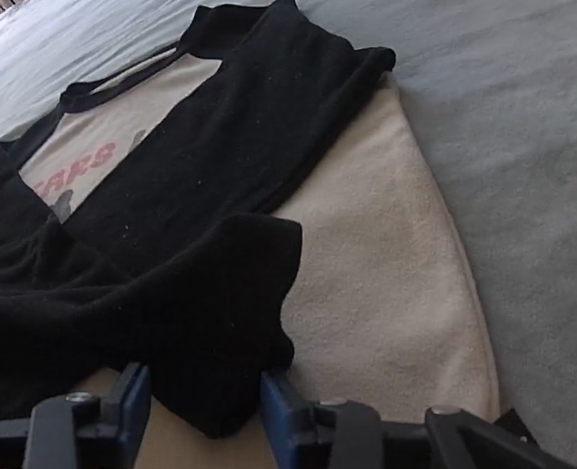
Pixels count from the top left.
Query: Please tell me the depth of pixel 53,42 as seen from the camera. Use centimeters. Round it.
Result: Its depth is about 71 cm.
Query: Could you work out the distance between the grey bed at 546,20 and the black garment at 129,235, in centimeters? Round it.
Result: Straight line: 26 cm.
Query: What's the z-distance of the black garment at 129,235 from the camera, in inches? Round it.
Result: Roughly 10 in.
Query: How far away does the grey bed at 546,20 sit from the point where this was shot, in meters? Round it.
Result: It's about 0.25 m away.
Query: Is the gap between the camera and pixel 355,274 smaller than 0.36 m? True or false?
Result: True.
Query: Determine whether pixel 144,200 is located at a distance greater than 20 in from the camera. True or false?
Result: False.
